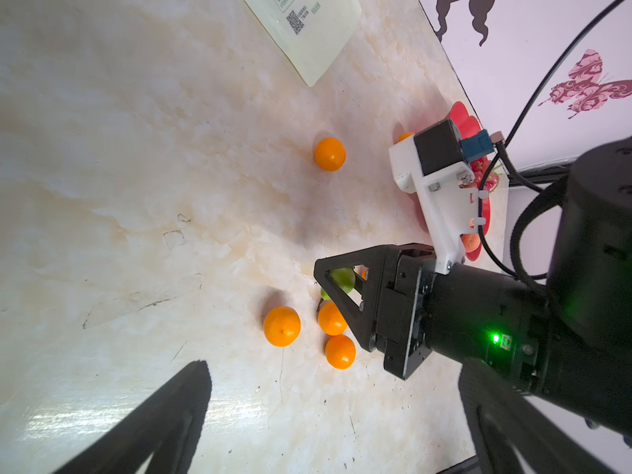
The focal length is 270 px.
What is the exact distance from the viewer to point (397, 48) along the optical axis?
1.262ft

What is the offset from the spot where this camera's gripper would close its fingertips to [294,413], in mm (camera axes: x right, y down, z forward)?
(-26, 118, 179)

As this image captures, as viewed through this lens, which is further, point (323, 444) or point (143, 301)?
point (323, 444)

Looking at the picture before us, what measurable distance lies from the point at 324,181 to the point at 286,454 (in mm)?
261

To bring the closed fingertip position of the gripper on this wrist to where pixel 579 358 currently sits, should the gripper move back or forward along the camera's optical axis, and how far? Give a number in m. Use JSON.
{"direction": "forward", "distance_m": 0.019}

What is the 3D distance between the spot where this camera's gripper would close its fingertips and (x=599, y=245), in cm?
10.2

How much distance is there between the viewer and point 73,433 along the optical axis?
0.172m

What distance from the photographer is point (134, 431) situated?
67 mm

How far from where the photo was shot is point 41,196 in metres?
0.159

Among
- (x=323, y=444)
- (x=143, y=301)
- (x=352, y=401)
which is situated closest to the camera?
(x=143, y=301)

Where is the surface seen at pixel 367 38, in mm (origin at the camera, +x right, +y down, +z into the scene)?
(69, -247, 339)

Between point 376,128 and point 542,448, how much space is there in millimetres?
352

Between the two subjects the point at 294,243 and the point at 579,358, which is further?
the point at 294,243

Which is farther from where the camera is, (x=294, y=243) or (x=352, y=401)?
(x=352, y=401)

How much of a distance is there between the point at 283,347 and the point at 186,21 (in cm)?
27.0

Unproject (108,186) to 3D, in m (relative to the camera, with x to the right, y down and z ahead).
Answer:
(-0.132, -0.031, 0.178)

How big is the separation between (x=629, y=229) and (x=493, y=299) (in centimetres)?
7.6

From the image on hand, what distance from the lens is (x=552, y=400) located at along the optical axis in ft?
0.415

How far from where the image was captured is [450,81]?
506 mm

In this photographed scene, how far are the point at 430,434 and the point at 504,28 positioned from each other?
71.4 centimetres

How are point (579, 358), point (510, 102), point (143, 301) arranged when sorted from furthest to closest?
point (510, 102) → point (143, 301) → point (579, 358)

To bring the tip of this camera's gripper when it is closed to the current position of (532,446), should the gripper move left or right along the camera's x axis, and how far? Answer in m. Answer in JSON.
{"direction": "right", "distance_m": 0.046}

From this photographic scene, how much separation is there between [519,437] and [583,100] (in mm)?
823

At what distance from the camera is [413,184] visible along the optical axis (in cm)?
18.2

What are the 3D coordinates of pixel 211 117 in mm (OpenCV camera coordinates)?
(-84, -91, 217)

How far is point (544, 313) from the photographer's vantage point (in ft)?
0.415

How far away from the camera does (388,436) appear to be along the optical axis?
15.05 inches
